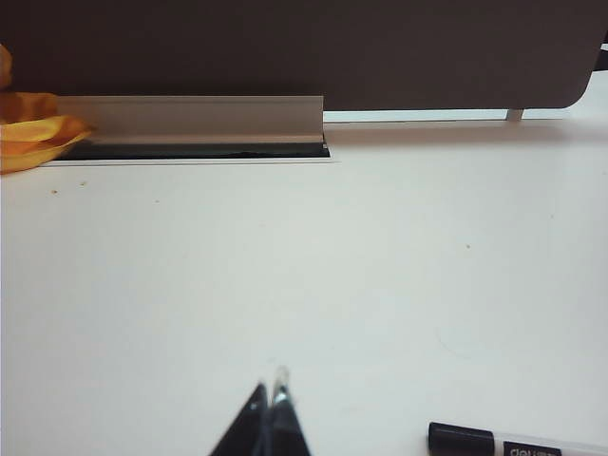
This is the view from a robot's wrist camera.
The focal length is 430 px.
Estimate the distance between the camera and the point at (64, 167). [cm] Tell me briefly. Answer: Estimated at 52.9 cm.
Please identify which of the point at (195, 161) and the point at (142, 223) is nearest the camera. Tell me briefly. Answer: The point at (142, 223), by the look of it.
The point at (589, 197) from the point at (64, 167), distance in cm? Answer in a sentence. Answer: The distance is about 61.4 cm.
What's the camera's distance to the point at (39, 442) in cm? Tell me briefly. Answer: Roughly 23.0 cm.
